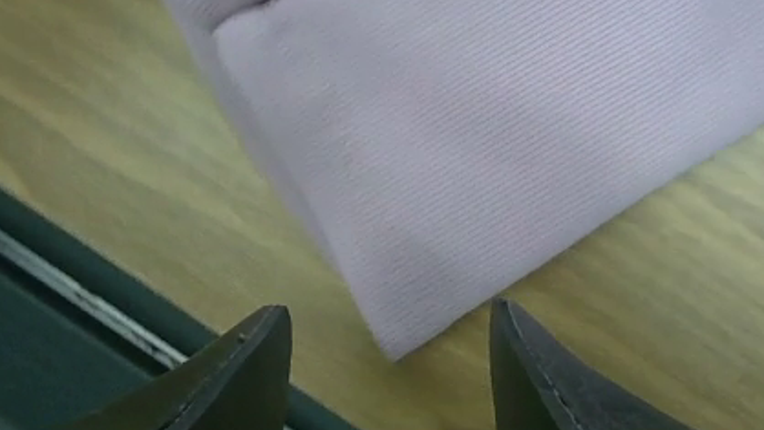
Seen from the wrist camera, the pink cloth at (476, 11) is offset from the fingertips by 0.022m to the right.
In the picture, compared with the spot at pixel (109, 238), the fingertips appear lower.
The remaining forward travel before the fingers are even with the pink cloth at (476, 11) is 0.080m.
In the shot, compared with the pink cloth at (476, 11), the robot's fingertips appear lower.
